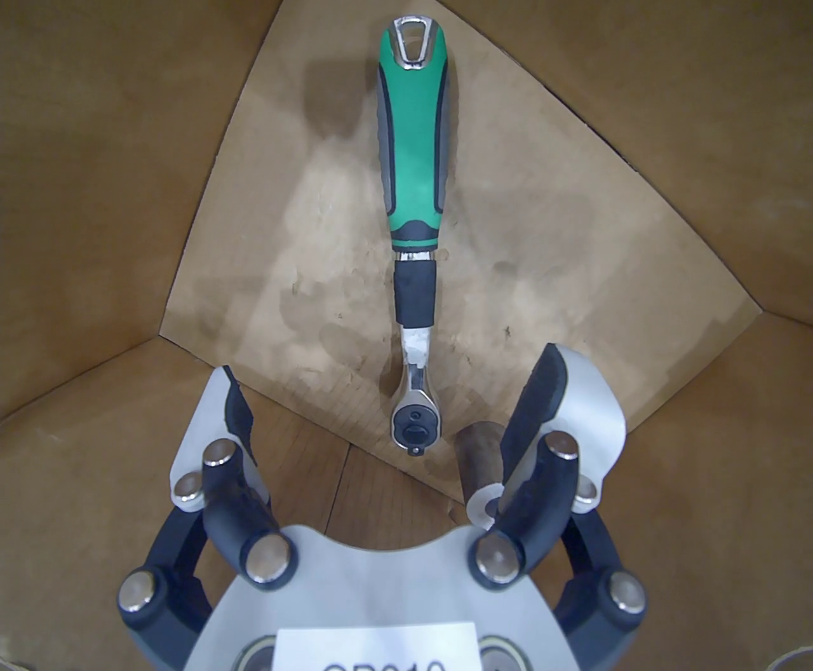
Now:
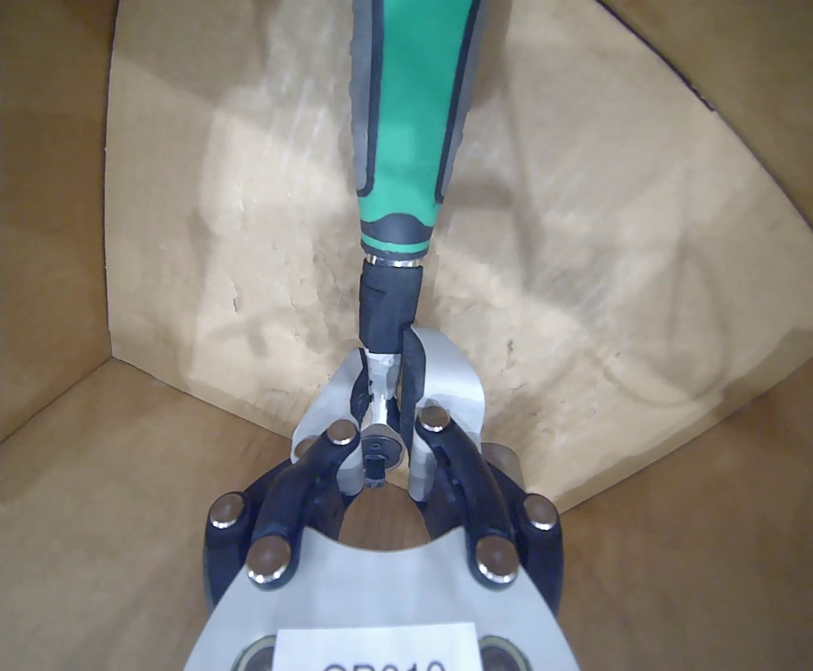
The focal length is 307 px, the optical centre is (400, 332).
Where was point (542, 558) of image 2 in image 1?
on the gripper
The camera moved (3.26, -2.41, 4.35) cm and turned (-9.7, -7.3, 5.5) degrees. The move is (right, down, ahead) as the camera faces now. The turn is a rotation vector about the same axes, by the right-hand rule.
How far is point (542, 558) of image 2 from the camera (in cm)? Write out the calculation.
Same point in image 1: it moves with the camera, so can't triangulate
Depth by eye ≈ 6.5 cm
